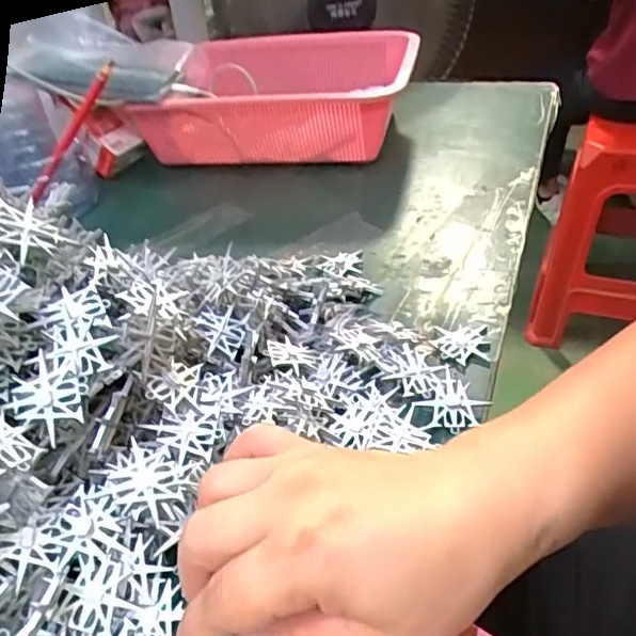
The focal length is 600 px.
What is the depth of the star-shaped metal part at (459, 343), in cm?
37.6
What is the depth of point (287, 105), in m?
0.608
